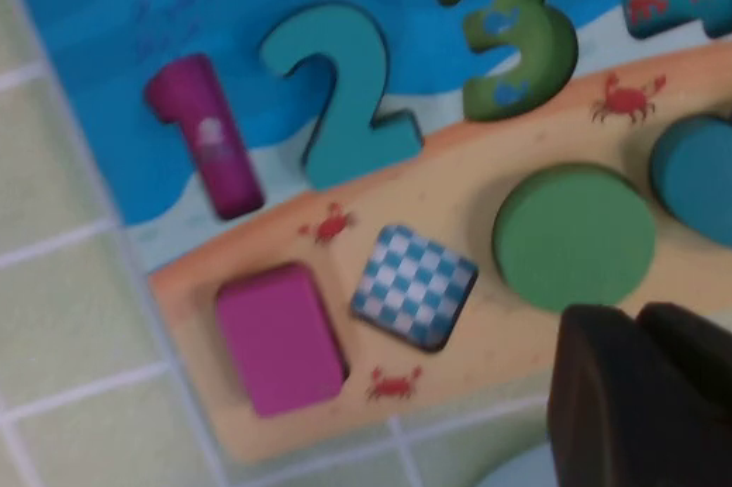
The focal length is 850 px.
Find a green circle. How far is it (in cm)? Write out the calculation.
Location: (572, 237)
Edge pixels: (493, 247), (655, 226)
Apparent size = √((655 − 493)² + (247 − 226)²) = 163 px
Physical size ≈ 3.5 cm
Distance = focal length × physical size ÷ apparent size = 850 × 3.5 ÷ 163 = 18.3 cm
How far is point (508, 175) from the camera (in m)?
0.194
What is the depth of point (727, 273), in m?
0.198
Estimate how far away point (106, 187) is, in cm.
20.8
